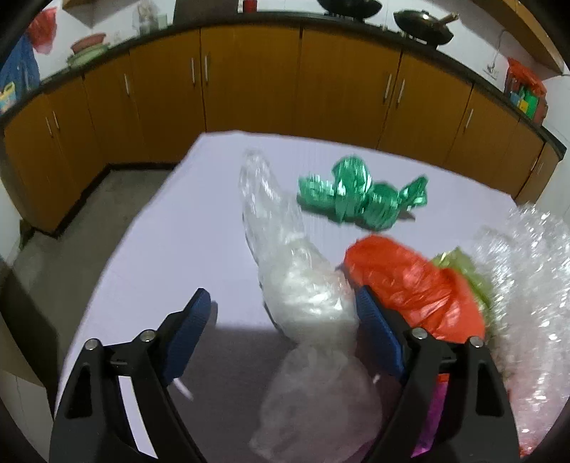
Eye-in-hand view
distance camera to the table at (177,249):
5.6 inches.
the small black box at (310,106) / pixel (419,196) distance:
No small black box in this image.
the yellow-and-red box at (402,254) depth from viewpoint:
Yellow-and-red box not visible.
